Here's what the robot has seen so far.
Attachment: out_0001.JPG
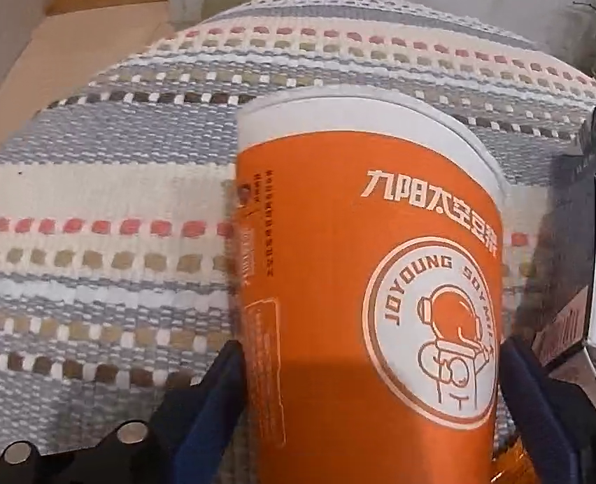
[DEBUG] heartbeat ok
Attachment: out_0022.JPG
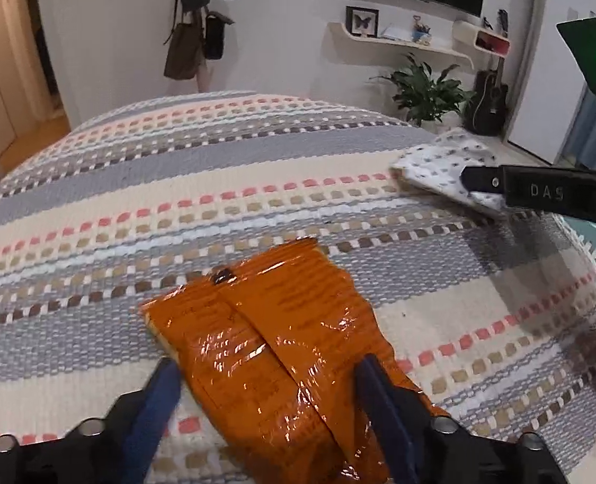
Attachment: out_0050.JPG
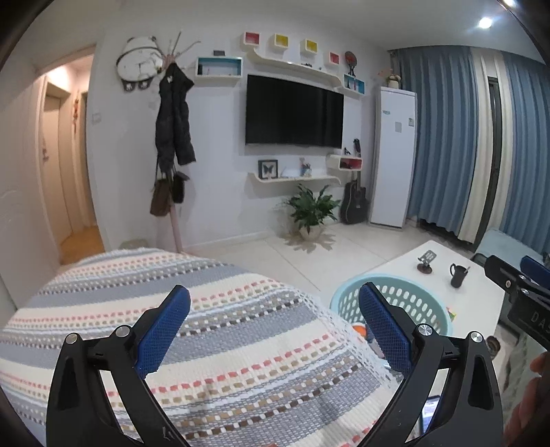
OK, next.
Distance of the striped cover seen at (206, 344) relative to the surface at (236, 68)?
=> Approximately 187.3 cm.
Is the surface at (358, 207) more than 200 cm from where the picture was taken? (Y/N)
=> Y
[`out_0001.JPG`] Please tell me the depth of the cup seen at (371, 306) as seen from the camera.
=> 9.1 cm.
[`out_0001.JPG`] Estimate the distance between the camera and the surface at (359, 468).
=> Close to 8.2 cm.
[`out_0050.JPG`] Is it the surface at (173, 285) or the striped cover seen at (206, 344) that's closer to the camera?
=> It looks like the striped cover seen at (206, 344) is nearer.
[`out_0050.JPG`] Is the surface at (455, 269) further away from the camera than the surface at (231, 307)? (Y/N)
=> Y
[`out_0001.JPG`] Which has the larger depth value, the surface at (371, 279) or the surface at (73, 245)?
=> Looks like the surface at (73, 245).
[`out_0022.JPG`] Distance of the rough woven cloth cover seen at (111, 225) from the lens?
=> I'd estimate 17.9 cm.
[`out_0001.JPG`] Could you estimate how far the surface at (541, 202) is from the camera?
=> Around 18.4 cm.
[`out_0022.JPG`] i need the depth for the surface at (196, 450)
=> 10.3 cm from the camera.
